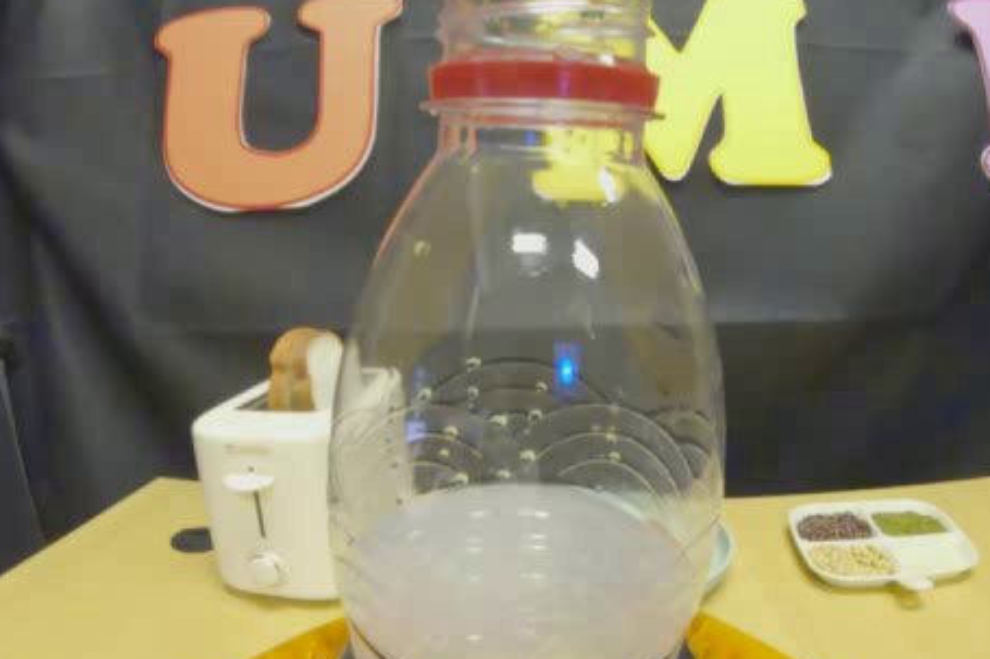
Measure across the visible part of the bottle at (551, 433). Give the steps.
Physical span ≈ 5.4 cm
Edge pixels: (333, 433), (721, 433)
Span in the image = 721 - 333 = 388 px
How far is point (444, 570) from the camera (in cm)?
8.9
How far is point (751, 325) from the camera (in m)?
0.735
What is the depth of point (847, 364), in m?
0.736
